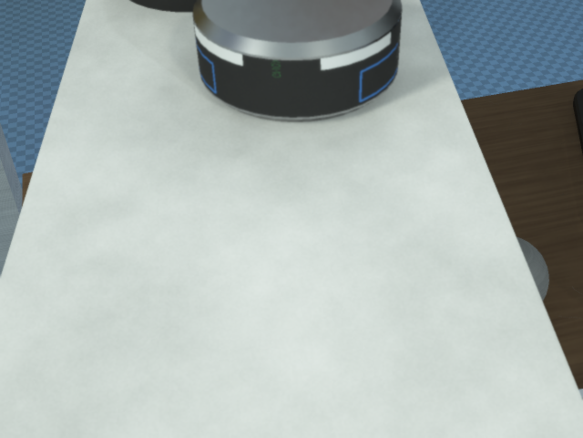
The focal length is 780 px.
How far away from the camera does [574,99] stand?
0.713 meters

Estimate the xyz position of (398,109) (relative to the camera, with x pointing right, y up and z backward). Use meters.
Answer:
(0.043, 0.044, -0.316)

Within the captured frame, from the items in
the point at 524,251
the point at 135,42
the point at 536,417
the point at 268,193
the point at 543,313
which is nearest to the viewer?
the point at 536,417

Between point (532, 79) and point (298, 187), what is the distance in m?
2.411

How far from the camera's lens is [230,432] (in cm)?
20.5

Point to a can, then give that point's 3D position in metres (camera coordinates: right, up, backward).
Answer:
(297, 55), at (0.002, 0.060, -0.288)

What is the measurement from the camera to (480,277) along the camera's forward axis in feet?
0.801

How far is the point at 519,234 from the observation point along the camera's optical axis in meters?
0.593

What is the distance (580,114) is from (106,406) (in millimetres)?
587

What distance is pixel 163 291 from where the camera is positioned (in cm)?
24.4

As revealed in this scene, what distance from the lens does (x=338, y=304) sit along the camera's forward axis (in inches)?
9.35

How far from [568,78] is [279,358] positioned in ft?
8.261

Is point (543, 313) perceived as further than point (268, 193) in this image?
No

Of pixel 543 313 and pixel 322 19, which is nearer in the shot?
pixel 543 313

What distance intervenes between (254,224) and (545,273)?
0.295 meters

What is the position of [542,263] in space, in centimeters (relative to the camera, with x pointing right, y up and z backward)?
(16.1, -2.8, -50.3)

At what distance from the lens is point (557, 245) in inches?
22.94

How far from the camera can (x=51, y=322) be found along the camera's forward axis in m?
0.235
